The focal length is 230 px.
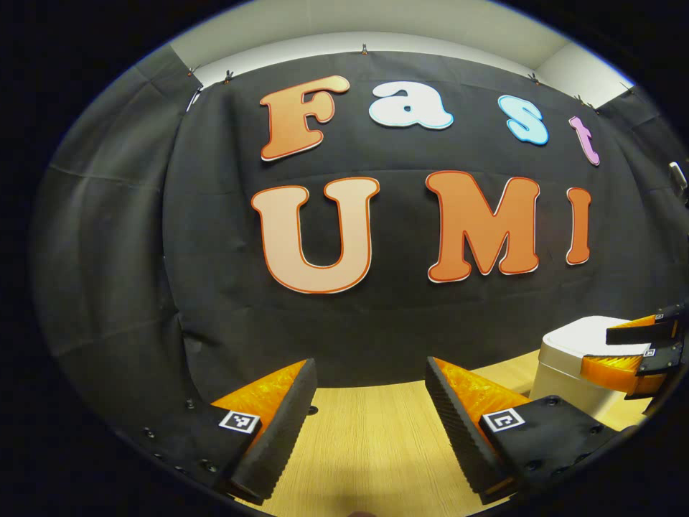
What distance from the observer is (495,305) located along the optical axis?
0.538 meters

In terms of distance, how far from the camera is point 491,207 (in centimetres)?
50.2

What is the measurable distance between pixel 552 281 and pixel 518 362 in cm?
34.7

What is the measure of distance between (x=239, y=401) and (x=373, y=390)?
0.664m

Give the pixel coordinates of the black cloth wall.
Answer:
(125, 251)

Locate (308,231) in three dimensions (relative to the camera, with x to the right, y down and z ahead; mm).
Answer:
(-86, -72, 534)

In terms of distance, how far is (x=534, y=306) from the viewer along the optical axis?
20.95 inches

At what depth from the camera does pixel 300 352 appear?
569 millimetres

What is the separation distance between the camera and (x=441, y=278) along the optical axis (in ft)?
1.737

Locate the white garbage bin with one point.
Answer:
[563, 373]

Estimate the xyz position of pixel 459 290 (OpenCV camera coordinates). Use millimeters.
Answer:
(297, 94, 535)

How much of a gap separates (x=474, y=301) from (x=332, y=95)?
0.796m

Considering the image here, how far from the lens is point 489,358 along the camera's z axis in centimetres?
55.9

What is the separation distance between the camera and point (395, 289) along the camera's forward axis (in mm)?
538

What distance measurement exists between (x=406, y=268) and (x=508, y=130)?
2.020 ft

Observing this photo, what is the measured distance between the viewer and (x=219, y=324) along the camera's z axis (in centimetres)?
49.6
